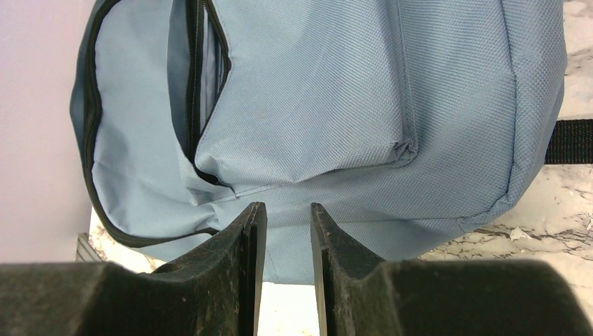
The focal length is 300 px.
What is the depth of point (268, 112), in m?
0.202
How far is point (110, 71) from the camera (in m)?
0.338
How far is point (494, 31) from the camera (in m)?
0.127
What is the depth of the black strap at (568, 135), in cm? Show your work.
Actual size ≈ 2.5 cm
Opposite edges: (568, 120), (568, 164)
Apparent size = 164 - 120 = 44 px
Depth = focal length × actual size / apparent size = 300 × 2.5 / 44 = 17.0 cm
